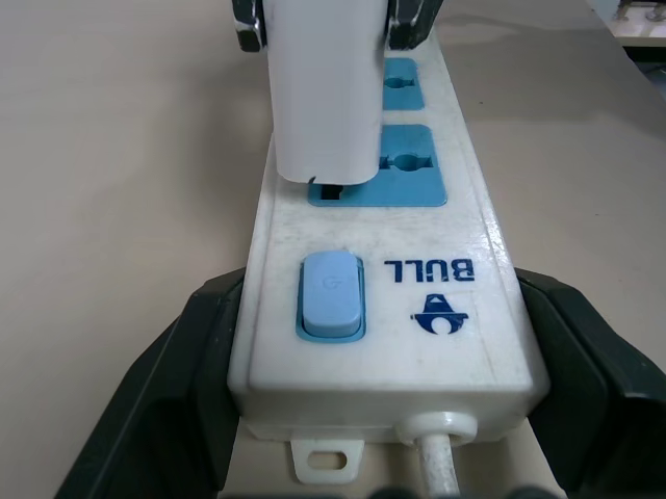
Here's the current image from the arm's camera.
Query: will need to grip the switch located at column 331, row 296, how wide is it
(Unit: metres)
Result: 0.011 m.
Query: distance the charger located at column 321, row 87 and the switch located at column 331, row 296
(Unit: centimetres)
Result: 3.8 cm.
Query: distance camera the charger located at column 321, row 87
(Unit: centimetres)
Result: 7.4 cm.
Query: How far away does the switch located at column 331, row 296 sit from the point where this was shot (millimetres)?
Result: 77 mm.
